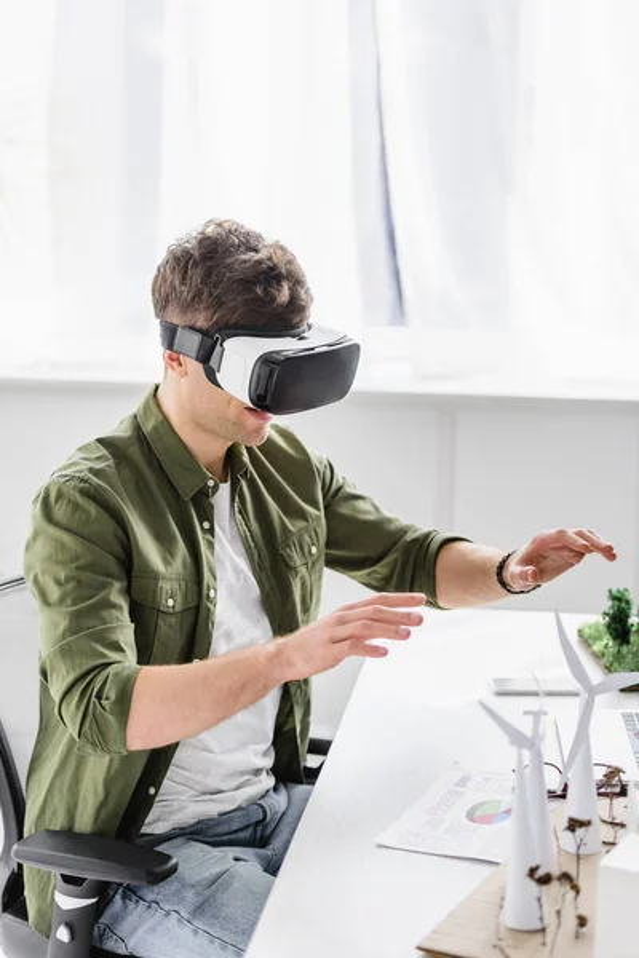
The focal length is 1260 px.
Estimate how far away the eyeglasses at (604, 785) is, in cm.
160.4
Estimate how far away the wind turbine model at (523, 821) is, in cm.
122.7
